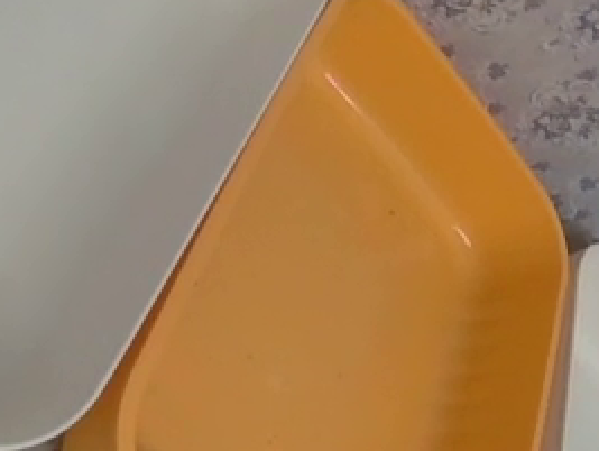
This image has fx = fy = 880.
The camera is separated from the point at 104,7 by 44.7 centimeters.
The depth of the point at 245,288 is 46.2 centimeters.
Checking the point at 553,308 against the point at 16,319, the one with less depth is the point at 16,319.
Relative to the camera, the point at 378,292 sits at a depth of 54.1 centimeters.
